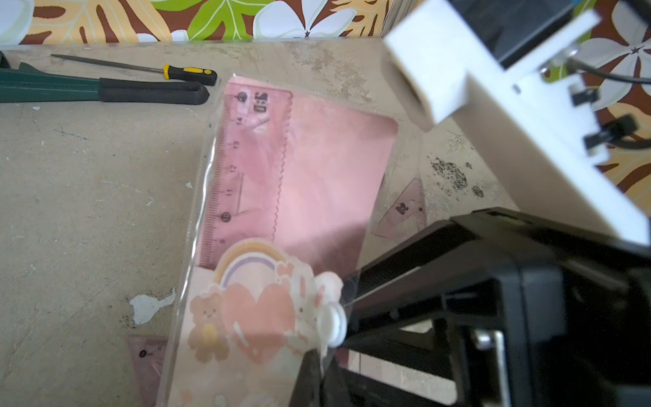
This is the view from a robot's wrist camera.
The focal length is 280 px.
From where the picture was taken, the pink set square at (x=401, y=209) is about thirteen inches away.
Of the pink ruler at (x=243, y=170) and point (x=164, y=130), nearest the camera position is the pink ruler at (x=243, y=170).
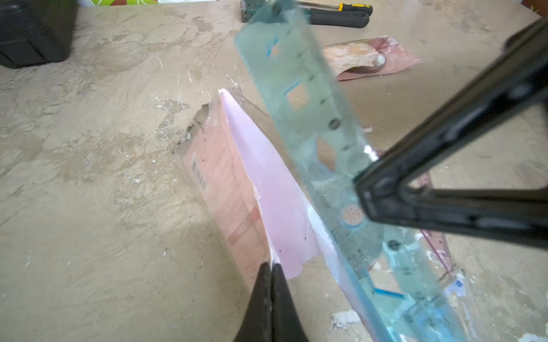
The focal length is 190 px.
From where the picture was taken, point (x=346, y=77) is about eleven inches away.
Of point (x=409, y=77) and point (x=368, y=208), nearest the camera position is point (x=368, y=208).
